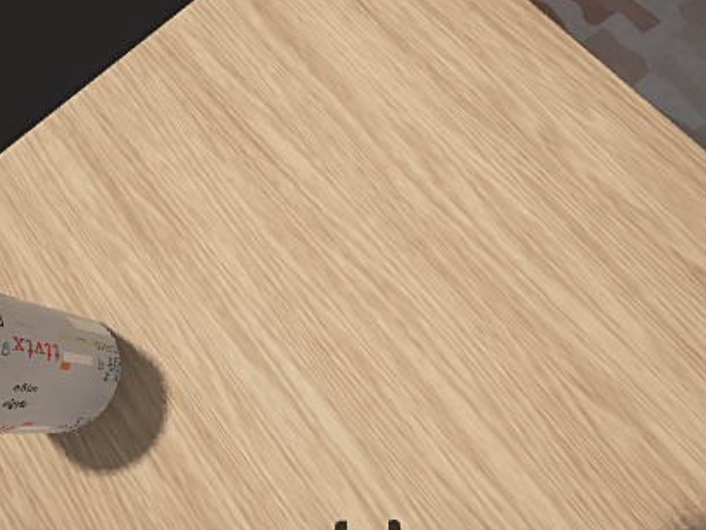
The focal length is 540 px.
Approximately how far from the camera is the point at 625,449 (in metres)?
0.248

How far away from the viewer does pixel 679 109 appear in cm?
91.7

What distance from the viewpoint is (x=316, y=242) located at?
310 mm

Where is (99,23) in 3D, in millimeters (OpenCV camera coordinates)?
(-326, -310, 736)

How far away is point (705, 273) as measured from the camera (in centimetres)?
26.4

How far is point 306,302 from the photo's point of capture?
301 millimetres

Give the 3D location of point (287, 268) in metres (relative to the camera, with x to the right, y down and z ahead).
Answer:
(-0.037, 0.003, 0.309)

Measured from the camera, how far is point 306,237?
1.024 feet

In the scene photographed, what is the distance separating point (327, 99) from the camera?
33.5 cm

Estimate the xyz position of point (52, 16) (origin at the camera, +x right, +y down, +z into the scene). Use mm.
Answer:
(-362, -299, 694)

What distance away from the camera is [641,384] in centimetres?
25.5

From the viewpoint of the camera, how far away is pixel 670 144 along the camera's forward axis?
28.7cm
